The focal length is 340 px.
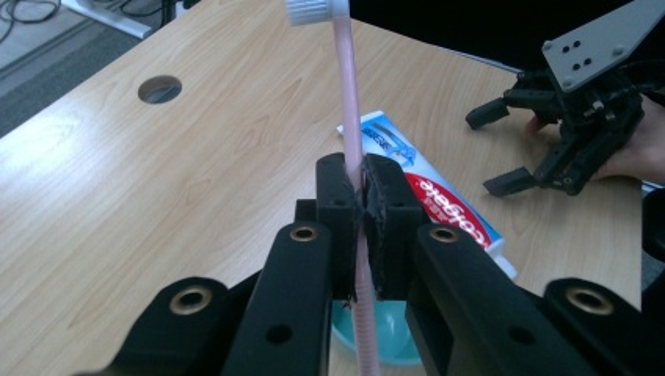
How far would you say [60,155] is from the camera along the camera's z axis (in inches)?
13.26

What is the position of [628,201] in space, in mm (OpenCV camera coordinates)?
(298, 13, 340)

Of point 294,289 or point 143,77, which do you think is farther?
point 143,77

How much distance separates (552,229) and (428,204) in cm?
13.0

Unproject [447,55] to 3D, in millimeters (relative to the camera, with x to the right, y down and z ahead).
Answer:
(154, -178, 453)

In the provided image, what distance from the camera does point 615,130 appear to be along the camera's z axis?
10.56 inches

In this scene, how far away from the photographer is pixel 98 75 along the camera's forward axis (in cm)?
40.3

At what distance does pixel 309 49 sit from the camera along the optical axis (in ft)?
1.464

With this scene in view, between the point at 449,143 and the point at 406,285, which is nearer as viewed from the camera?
the point at 406,285

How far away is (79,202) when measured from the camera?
309 millimetres

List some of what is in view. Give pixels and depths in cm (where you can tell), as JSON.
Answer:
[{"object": "pink handle", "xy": [347, 101]}, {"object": "mug", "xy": [392, 336], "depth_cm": 23.5}]

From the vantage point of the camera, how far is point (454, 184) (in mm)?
341

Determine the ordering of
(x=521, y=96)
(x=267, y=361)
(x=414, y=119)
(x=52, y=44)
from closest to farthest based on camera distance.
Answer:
(x=267, y=361)
(x=521, y=96)
(x=414, y=119)
(x=52, y=44)

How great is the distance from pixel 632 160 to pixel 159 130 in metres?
0.459

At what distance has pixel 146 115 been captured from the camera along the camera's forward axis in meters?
0.371

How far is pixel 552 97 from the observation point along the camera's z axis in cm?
31.5

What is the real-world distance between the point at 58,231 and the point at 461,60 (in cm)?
48.5

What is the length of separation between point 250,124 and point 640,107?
34.7 centimetres
